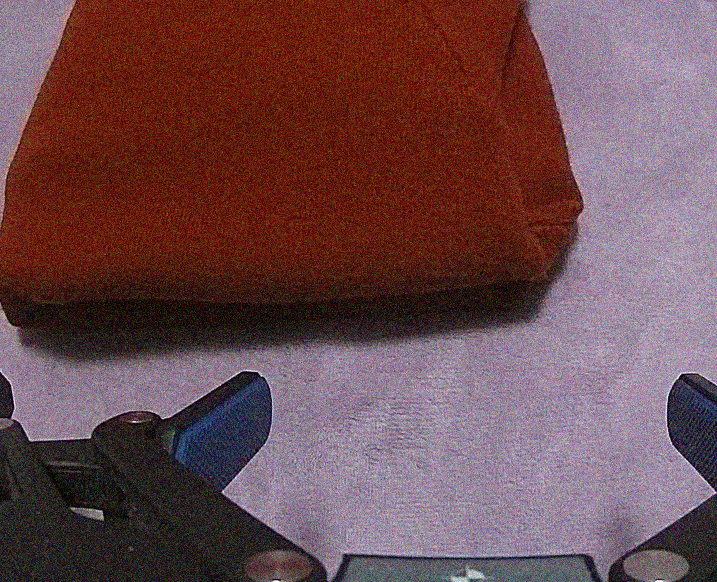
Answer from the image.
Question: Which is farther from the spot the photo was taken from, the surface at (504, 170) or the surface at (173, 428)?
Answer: surface at (504, 170)

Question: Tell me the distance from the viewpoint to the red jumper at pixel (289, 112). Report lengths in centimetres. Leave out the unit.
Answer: 22

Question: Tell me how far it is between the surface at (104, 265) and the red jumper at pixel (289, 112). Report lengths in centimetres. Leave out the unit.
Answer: 9

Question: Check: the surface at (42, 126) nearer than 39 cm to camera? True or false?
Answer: True.

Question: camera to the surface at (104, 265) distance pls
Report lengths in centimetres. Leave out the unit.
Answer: 21

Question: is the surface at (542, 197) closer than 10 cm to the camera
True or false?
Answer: False.

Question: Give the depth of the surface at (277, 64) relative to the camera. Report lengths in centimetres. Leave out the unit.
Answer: 23

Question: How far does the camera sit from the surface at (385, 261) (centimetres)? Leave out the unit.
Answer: 21

